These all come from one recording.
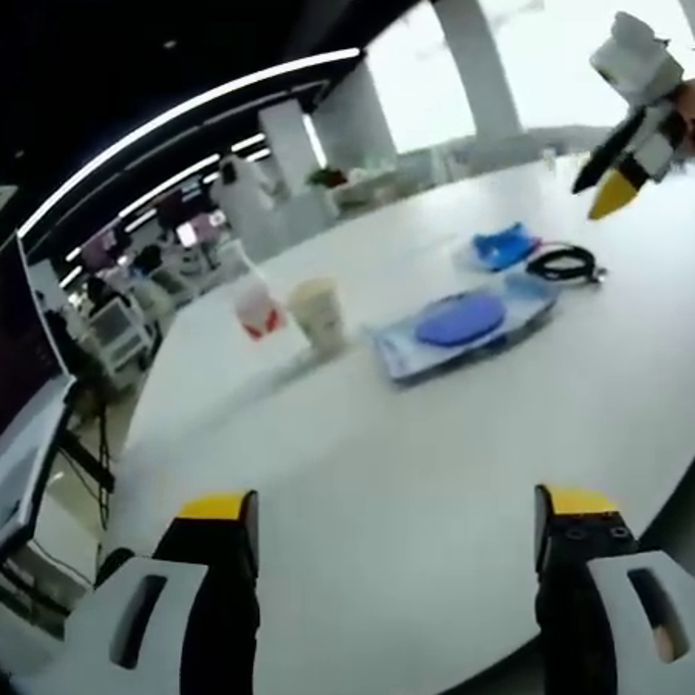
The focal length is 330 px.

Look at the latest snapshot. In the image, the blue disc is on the right.
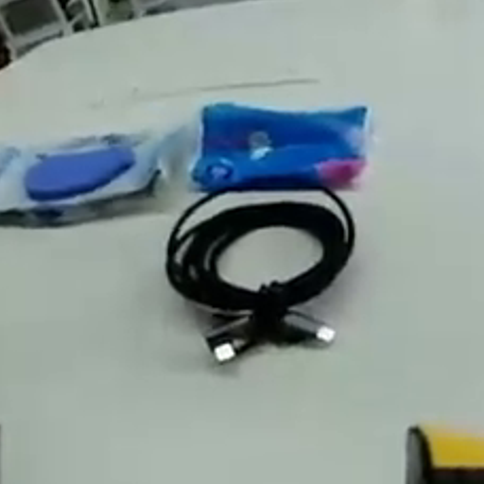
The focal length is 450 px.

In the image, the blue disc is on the left.
